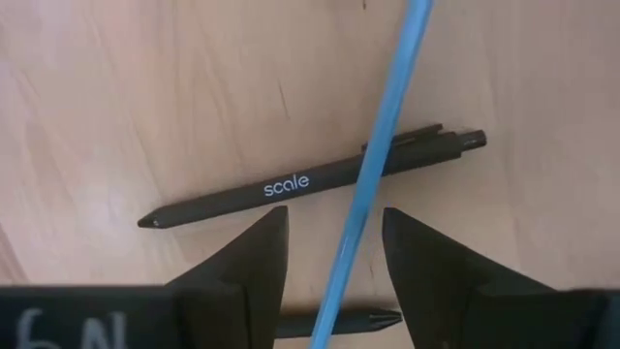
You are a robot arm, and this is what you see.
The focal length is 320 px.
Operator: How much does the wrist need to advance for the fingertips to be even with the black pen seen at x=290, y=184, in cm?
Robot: 1.8 centimetres in the pointing direction.
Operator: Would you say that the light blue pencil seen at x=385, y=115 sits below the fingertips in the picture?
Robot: No.
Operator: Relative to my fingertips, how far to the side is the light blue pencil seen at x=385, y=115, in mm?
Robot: It's 17 millimetres to the right.
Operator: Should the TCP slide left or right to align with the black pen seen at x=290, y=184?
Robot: Hmm, left.
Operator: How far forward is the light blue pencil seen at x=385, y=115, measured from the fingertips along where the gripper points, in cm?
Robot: I'd say 1.8 centimetres.
